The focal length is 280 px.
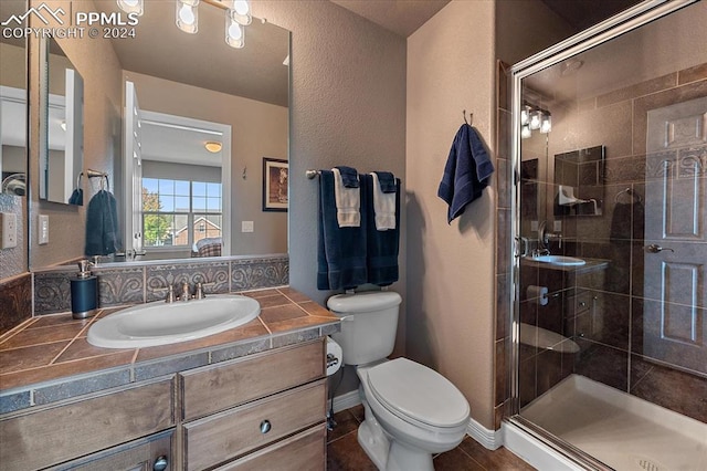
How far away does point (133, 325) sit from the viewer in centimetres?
101

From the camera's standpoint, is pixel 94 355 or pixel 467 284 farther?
pixel 467 284

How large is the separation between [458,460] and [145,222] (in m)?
1.84

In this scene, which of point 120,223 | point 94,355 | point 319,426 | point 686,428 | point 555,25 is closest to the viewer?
point 94,355

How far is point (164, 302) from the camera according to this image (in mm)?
1135

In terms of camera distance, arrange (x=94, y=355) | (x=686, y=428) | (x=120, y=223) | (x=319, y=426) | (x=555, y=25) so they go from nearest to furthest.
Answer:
(x=94, y=355) → (x=319, y=426) → (x=120, y=223) → (x=686, y=428) → (x=555, y=25)

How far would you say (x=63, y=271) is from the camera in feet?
3.44

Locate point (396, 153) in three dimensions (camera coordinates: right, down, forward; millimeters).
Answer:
(284, -550, 1878)

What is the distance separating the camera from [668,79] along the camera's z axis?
5.06 ft

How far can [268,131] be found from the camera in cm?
145

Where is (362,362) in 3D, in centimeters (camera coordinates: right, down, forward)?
(5, 70, 155)

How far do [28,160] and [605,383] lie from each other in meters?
3.02

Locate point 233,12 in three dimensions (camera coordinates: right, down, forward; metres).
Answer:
(-0.55, -1.03, 1.29)

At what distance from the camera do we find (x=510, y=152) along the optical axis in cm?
147

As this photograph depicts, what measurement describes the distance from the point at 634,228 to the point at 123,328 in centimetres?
263

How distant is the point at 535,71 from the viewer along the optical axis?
1.41 meters

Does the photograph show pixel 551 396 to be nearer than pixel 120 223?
No

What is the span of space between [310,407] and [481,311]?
0.97 m

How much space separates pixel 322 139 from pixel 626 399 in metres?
2.34

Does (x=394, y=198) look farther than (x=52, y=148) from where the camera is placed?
Yes

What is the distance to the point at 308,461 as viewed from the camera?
38.6 inches

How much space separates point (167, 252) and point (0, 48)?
79cm

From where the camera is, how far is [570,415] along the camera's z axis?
5.32 ft
